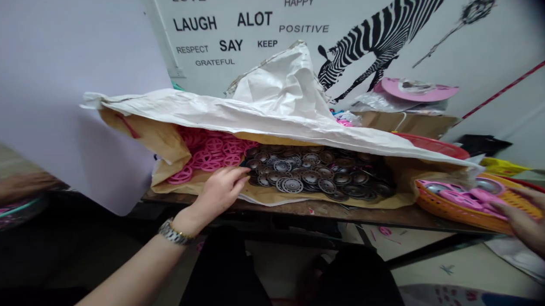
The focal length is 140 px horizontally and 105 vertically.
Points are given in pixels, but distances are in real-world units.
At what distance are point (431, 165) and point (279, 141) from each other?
1.291 ft

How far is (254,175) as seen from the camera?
449 mm

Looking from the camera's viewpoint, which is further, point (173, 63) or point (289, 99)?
point (173, 63)

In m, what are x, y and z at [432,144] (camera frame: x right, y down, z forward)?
(0.690, -0.047, 0.637)

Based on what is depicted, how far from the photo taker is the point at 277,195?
361 millimetres

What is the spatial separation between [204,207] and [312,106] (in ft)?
2.289

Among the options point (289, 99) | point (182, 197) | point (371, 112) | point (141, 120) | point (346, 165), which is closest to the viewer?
point (141, 120)

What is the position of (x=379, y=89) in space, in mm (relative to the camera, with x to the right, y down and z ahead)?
(802, -630, 1092)

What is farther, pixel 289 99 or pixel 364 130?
pixel 289 99

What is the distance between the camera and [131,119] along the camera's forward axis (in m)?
0.277

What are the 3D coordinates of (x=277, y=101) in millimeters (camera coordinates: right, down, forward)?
(23, -311, 634)

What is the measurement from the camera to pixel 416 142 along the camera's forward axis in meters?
0.719

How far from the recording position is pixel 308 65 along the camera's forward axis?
597mm

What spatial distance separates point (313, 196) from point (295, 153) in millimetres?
195

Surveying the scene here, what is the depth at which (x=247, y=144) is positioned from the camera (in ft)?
1.986

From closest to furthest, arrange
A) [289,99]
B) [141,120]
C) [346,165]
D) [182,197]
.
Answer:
[141,120] → [182,197] → [346,165] → [289,99]

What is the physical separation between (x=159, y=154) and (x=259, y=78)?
74.2 centimetres

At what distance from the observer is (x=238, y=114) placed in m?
0.281

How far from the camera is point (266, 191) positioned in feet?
1.289

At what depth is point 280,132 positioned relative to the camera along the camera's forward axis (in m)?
0.281

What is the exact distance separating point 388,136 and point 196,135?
0.616m

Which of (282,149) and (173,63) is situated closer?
(282,149)

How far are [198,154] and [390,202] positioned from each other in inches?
24.38
